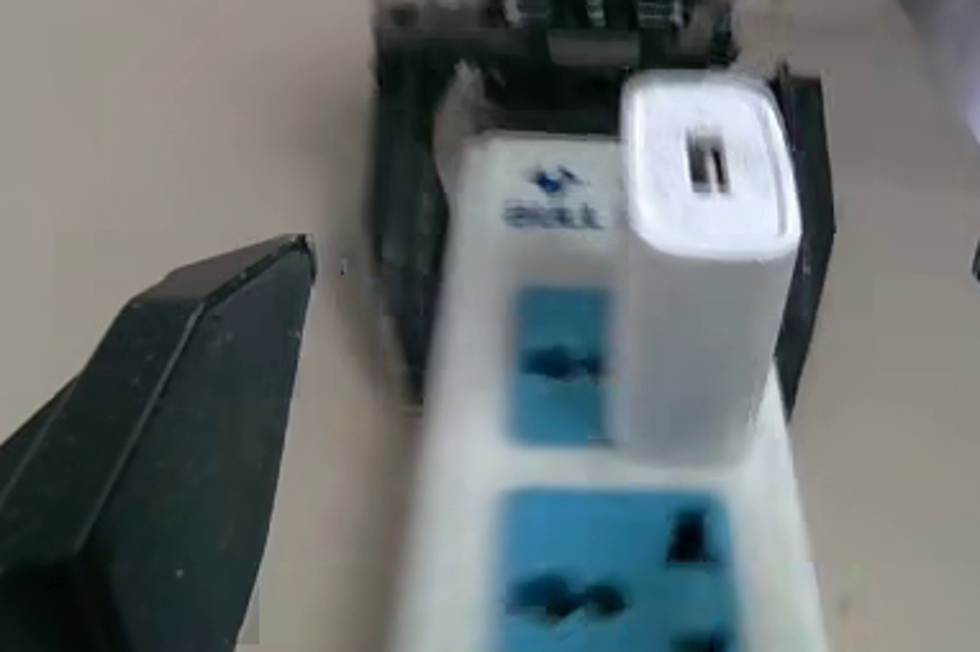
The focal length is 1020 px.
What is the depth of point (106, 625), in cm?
6.2
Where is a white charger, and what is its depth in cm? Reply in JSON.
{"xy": [714, 216], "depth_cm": 13.4}
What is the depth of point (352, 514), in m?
0.186
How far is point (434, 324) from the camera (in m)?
0.196
